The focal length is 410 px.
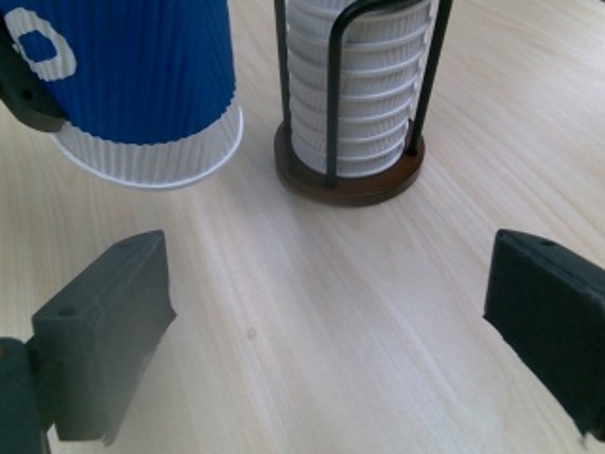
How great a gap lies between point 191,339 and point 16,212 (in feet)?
0.558

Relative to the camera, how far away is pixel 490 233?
25.9cm

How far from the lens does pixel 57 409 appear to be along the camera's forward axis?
2.60 inches

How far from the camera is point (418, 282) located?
24.1 cm

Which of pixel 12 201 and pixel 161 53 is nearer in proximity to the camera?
pixel 161 53

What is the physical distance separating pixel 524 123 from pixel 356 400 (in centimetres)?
24.7

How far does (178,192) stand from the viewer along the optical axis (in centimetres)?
28.9

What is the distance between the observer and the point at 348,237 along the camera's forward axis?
261 millimetres

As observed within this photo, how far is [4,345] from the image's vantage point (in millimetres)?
61

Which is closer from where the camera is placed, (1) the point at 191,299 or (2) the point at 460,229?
(1) the point at 191,299

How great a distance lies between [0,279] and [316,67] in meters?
0.231

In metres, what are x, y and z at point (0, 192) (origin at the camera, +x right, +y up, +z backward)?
(-0.224, 0.026, -0.296)

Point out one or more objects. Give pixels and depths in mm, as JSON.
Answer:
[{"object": "held cup", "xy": [137, 86], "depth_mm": 118}]

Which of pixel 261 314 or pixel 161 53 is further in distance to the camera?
pixel 261 314

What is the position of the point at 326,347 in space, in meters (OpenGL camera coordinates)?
(0.013, -0.064, -0.220)

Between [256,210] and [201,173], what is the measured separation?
0.408 ft

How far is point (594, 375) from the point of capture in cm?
7.0

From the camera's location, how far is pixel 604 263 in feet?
0.801
